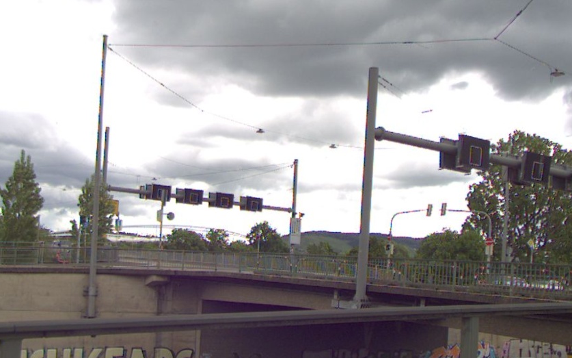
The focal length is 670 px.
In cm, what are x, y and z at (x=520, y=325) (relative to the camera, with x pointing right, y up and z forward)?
(737, -447, 2195)

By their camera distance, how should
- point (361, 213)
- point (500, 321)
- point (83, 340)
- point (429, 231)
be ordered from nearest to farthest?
point (500, 321) < point (361, 213) < point (83, 340) < point (429, 231)

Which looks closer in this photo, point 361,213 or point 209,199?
point 361,213

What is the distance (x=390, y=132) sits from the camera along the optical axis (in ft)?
87.5

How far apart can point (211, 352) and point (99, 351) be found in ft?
22.2

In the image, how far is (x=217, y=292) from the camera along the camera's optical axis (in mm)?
35984

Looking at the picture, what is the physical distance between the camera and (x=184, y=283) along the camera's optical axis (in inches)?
1479

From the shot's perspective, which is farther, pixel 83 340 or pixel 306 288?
pixel 83 340

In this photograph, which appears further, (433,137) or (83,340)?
(83,340)

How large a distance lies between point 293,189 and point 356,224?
1562 inches

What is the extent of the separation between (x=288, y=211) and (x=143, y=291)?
2929 cm

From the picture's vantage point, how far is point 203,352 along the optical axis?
3746 cm

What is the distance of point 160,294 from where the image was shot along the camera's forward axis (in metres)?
36.6

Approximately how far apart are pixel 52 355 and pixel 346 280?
16.3 metres

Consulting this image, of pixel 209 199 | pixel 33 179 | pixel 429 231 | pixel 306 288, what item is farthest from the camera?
pixel 429 231

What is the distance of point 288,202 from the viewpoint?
64400 millimetres

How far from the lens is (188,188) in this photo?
57.4m

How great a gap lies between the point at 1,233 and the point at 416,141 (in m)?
28.2

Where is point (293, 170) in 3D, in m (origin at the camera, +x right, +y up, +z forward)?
(0.59, 0.74, 65.19)

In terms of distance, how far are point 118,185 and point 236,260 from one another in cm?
2427

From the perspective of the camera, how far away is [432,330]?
164 feet

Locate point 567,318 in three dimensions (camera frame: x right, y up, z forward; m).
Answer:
(8.34, -4.04, 20.89)

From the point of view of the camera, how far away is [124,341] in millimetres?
34979
